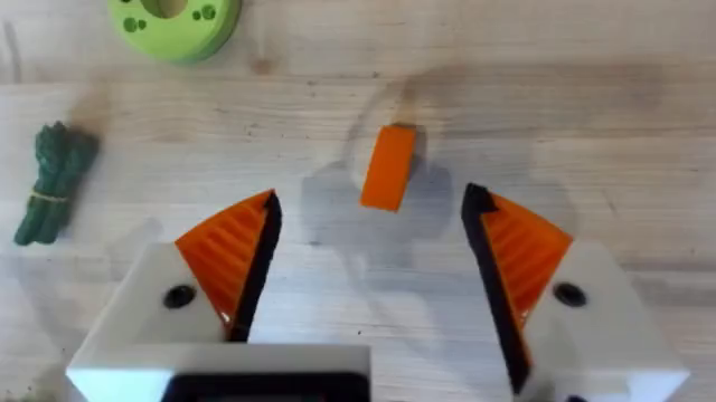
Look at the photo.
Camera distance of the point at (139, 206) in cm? 32.3 centimetres
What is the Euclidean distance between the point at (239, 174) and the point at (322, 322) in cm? 12.9 centimetres
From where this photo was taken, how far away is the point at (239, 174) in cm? 31.1 centimetres
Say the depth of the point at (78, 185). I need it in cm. 32.9 centimetres
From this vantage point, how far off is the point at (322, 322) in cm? 31.1 centimetres
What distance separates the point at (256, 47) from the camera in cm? 30.1 centimetres
